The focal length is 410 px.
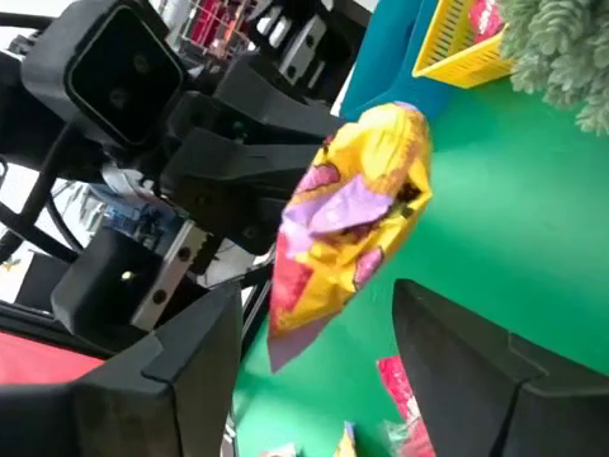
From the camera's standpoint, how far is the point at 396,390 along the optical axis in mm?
331

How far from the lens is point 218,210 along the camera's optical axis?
0.163m

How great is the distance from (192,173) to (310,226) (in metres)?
0.072

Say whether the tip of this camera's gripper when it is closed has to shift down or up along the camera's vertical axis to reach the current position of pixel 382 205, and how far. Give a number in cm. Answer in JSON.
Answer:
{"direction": "up", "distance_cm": 2.4}

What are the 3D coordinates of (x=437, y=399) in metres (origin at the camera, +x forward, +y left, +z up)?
(0.082, -0.026, -0.034)

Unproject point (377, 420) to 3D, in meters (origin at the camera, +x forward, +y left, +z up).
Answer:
(0.348, -0.061, -0.162)

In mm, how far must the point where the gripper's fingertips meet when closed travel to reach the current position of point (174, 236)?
87

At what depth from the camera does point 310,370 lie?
18.84 inches

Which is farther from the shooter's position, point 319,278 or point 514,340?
point 319,278

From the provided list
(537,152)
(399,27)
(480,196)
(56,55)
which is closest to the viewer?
(56,55)

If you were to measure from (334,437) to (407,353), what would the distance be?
0.339 metres

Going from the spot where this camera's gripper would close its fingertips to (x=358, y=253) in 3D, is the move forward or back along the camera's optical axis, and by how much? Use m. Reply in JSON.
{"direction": "back", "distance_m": 0.019}

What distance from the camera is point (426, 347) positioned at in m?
0.085

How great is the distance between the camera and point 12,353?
7.919 ft

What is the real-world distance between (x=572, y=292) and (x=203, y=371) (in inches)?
10.01

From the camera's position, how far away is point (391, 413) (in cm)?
33.7

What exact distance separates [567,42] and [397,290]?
158mm

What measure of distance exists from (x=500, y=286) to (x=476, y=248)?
4.2cm

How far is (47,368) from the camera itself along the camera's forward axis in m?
2.492

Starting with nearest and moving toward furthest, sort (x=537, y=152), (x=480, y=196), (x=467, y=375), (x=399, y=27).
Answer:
(x=467, y=375), (x=537, y=152), (x=480, y=196), (x=399, y=27)

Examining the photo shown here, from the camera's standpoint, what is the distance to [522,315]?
0.885ft

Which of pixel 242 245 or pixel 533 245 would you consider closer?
pixel 242 245

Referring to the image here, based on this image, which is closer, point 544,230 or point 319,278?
point 319,278

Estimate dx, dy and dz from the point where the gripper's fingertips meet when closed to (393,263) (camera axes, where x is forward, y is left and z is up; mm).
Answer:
(305, -82, -15)

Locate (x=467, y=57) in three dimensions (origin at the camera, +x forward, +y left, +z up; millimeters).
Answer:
(353, -137, 144)

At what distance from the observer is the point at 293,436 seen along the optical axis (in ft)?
1.485

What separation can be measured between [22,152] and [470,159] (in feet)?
1.107
